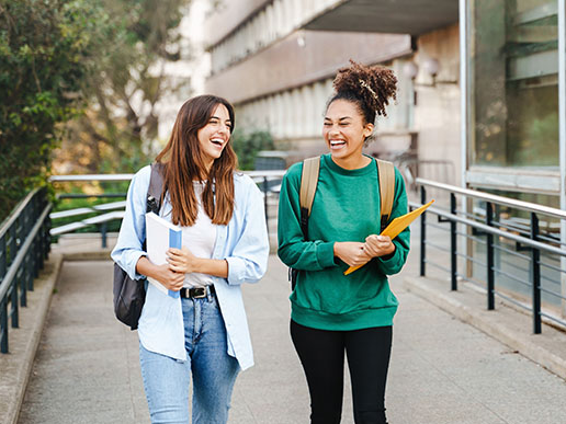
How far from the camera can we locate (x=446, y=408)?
18.1 ft

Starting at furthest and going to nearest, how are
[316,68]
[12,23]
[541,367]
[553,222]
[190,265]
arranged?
[316,68] → [12,23] → [553,222] → [541,367] → [190,265]

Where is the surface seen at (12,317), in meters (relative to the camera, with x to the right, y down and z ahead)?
(-2.10, 0.82, 7.43)

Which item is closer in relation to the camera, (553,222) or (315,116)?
(553,222)

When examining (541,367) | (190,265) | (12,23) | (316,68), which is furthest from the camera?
(316,68)

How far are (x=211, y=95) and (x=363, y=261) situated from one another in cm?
85

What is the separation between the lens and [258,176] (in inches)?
541

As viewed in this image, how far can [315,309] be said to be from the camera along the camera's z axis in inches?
141

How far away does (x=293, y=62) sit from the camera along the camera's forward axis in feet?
104

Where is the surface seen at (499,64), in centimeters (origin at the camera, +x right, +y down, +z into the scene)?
(201, -138, 879)

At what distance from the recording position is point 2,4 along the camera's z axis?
9.31 meters

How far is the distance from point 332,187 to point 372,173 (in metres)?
0.17

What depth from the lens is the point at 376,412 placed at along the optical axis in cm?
357

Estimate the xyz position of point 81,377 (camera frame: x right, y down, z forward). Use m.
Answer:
(-1.37, 1.13, 6.51)

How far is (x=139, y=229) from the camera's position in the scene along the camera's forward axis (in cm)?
345

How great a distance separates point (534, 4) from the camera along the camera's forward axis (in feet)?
26.3

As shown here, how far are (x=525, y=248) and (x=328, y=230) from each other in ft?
14.4

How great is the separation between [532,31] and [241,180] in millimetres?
5299

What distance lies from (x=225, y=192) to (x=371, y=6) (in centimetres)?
1329

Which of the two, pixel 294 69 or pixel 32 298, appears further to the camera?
pixel 294 69

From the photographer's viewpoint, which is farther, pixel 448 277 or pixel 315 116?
pixel 315 116

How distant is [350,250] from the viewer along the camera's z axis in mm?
3466

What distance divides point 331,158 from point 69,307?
6115 mm
